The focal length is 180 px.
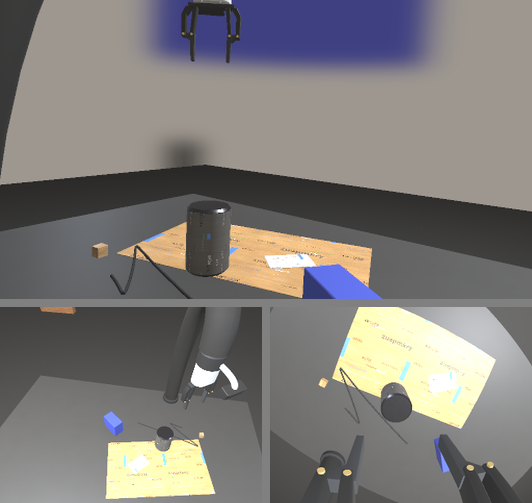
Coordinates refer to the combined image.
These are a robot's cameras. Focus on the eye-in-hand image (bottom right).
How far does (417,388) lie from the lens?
50.8 cm

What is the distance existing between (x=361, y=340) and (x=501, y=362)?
448 mm

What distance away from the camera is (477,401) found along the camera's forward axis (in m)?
0.547

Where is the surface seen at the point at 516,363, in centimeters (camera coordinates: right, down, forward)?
(41.1, -13.5, 51.6)

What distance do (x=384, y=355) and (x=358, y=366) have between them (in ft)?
0.252

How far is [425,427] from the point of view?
0.559 meters

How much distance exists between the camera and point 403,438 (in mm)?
566

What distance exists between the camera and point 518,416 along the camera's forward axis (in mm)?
596

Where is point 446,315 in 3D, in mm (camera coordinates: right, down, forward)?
(136, -248, 441)

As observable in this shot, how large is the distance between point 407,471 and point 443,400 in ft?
0.964

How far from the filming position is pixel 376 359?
46.4 cm

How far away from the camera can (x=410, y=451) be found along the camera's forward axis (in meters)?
0.588

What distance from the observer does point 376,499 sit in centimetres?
150.7

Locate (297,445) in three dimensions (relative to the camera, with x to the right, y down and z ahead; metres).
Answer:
(-0.364, 0.153, 0.540)

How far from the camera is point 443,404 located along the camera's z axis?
0.536m
